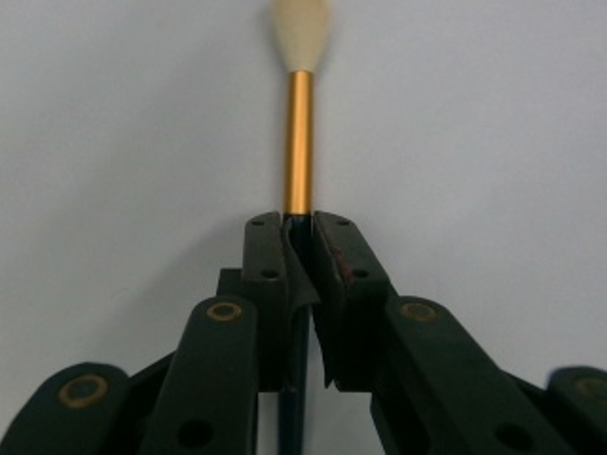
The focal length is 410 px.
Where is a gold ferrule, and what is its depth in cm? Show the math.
Position in the image: (298, 109)
Edge pixels: (298, 72), (298, 213)
Apparent size = 213 - 72 = 141 px
True size ~ 3.4 cm
Distance from the camera = focal length * true size / apparent size = 410 * 3.4 / 141 = 9.9 cm
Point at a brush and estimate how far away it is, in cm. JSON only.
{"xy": [308, 29], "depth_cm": 9.3}
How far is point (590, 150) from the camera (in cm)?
10.5
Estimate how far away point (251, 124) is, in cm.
10.6
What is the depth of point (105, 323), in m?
0.107
